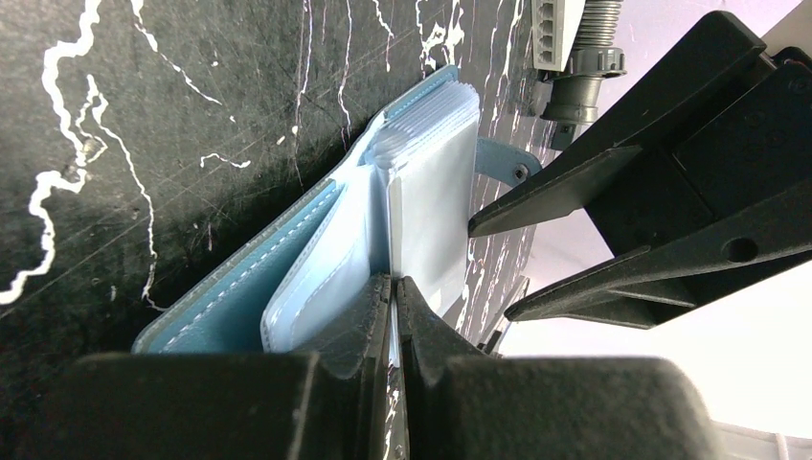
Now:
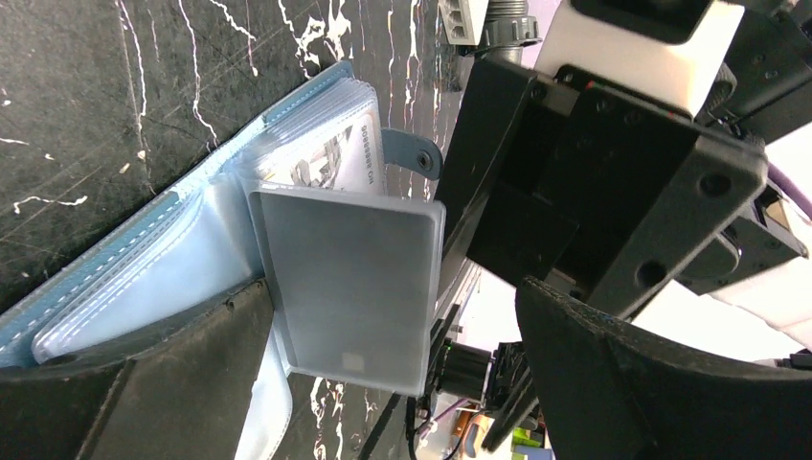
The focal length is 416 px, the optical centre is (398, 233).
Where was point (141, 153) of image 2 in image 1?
[294, 128]
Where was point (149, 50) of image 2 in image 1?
[318, 33]
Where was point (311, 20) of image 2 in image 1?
[436, 26]
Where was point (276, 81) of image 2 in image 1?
[401, 80]
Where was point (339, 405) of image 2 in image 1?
[392, 412]
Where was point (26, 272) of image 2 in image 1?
[196, 224]
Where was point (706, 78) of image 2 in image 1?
out of view
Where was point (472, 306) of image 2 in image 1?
[510, 335]
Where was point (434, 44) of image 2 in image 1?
[521, 66]
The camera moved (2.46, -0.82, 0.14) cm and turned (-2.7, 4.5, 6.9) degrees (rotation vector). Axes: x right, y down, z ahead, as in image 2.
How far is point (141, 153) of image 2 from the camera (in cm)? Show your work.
Match in image 1: (294, 128)
Lens distortion: small
Corrected for the turn = (294, 128) rotated by (2.7, -4.5, -6.9) degrees = (243, 120)
Disparity in x = 243 − 141 = 102 px
Pixels from centre = 243 − 398 = -155 px
Depth = (focal length × move right − pixels from centre × move ahead) / disparity = (416 × 2.46 − (-155) × 0.14) / 102 = (1023.36 − (-21.7)) / 102 = 1045.06 / 102 = 10.2 cm
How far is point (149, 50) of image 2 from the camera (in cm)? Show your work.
Match in image 1: (318, 33)
Lens distortion: small
Corrected for the turn = (318, 33) rotated by (2.7, -4.5, -6.9) degrees = (255, 17)
Disparity in x = 255 − 149 = 106 px
Pixels from centre = 255 − 398 = -143 px
Depth = (focal length × move right − pixels from centre × move ahead) / disparity = (416 × 2.46 − (-143) × 0.14) / 106 = (1023.36 − (-20.02)) / 106 = 1043.38 / 106 = 9.8 cm
